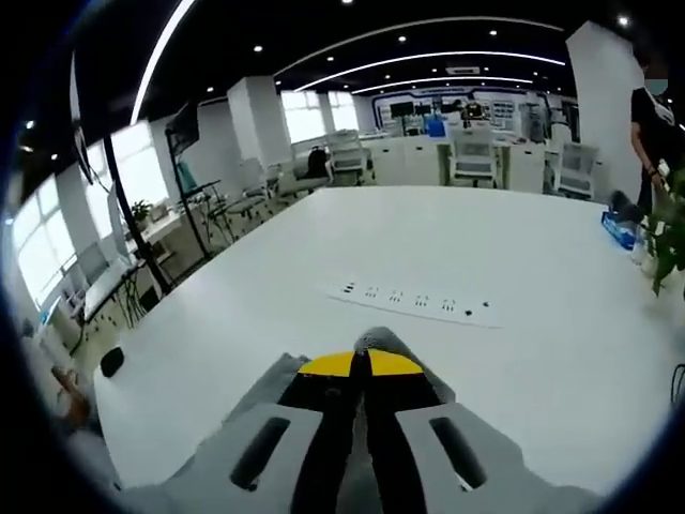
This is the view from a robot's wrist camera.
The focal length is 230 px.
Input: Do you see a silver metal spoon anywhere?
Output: No
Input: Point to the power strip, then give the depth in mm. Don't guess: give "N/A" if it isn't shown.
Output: 414,303, 329 millimeters
